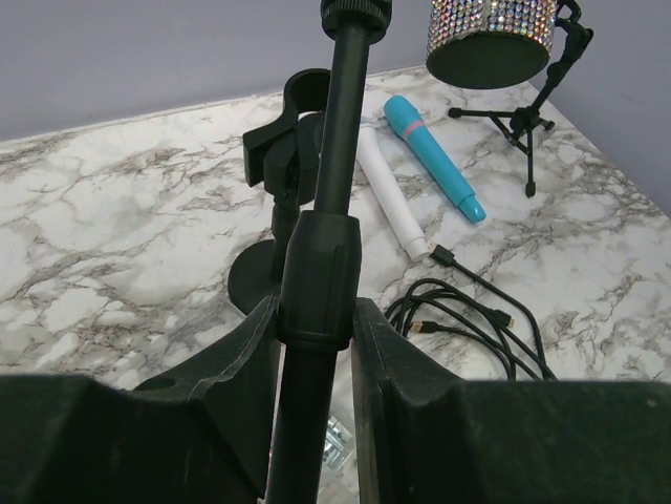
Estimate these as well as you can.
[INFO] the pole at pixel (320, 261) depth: 0.123 m.
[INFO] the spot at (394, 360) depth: 0.088 m.
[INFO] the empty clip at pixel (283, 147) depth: 0.266 m.
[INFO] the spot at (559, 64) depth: 0.551 m.
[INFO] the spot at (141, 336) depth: 0.412 m.
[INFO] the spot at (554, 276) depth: 0.555 m.
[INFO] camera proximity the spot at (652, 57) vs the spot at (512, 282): The spot at (512, 282).
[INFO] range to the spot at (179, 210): 0.499 m.
